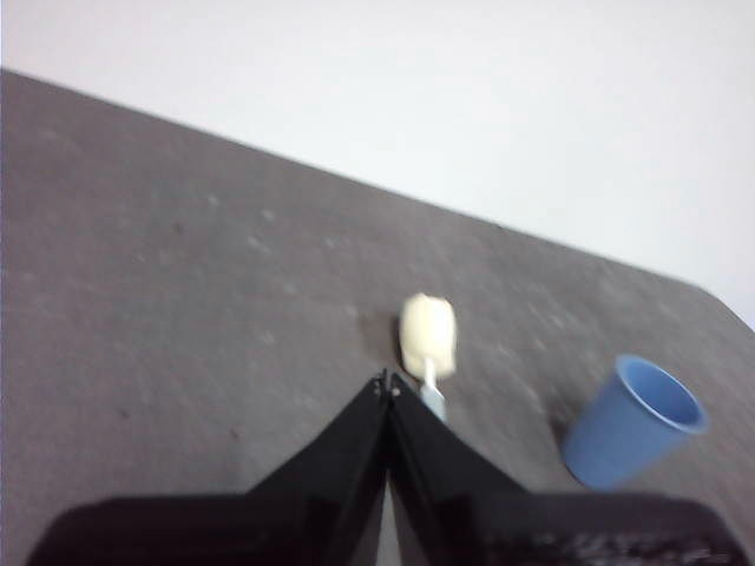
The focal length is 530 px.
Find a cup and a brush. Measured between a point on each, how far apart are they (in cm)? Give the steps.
Cup: pixel (632, 421), depth ≈ 44.2 cm
Brush: pixel (426, 343), depth ≈ 49.0 cm
Gap in the image plane ≈ 17.6 cm
Depth gap = 49.0 - 44.2 = 4.8 cm
Distance = sqrt(gap in the image plane^2 + depth gap^2) = sqrt(17.6^2 + 4.8^2) = 18.2 cm
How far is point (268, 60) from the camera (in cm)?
71.3
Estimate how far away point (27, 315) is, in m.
0.385
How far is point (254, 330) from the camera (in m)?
0.469
